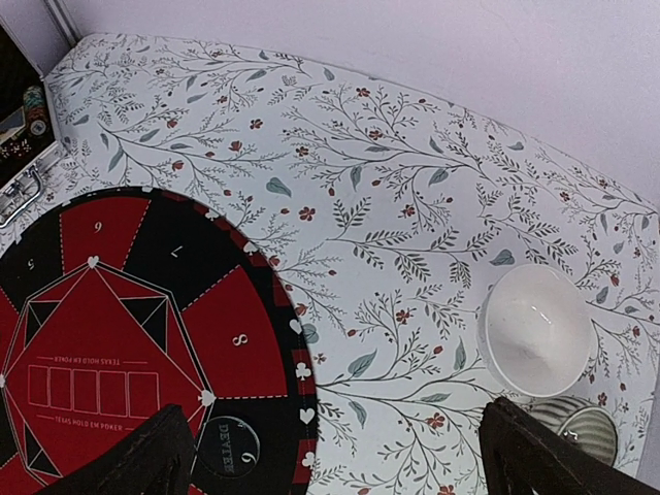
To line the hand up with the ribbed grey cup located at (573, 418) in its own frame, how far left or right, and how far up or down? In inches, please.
To line the gripper up with the ribbed grey cup located at (573, 418) in its own frame, it should move 7.8 in to the right and 5.3 in down.

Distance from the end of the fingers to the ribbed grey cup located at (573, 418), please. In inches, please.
Right now, the ribbed grey cup located at (573, 418) is 9.9 in from the gripper tips.

